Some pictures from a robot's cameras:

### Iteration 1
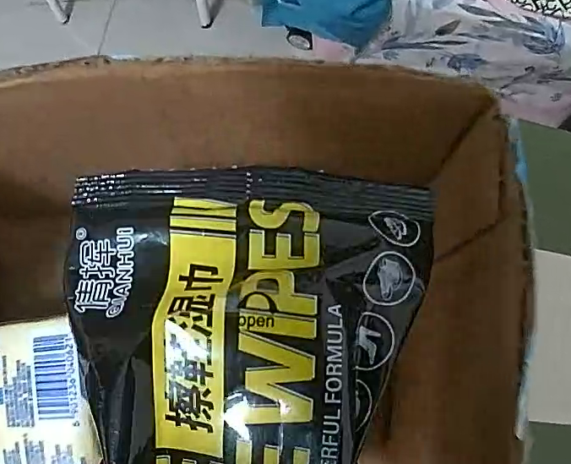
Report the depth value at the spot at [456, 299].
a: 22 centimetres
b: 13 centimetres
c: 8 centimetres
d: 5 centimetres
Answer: b
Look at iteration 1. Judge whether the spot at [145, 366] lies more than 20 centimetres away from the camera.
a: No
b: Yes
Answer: a
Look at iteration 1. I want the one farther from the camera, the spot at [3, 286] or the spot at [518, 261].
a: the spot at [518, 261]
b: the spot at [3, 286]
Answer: b

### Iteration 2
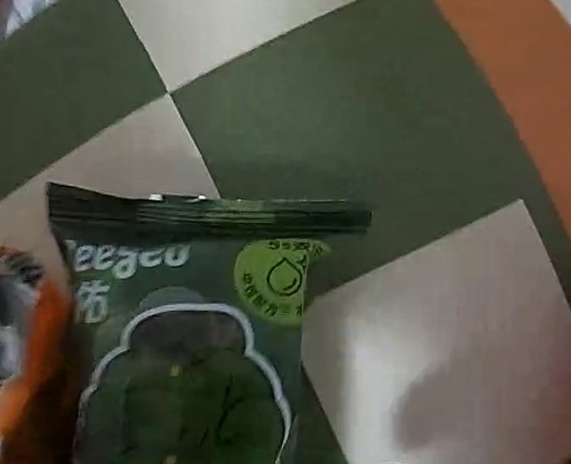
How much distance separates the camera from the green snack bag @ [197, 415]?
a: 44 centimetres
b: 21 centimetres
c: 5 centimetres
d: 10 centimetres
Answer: d
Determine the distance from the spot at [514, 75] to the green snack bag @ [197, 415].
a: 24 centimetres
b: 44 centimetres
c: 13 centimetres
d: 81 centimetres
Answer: c
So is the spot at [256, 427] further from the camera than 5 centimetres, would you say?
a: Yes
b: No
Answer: a
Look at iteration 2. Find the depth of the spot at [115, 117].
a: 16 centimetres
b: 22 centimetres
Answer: a
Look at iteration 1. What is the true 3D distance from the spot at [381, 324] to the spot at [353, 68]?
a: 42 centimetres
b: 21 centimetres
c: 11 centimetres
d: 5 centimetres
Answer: d
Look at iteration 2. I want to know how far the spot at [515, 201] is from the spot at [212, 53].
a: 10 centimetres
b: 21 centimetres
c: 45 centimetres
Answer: a
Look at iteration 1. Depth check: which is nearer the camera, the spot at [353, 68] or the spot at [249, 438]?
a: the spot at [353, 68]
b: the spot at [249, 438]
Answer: b
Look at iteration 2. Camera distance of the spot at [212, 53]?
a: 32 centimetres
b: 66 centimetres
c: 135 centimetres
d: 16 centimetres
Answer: d
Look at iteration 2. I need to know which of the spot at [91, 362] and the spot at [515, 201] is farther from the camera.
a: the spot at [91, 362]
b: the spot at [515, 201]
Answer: b
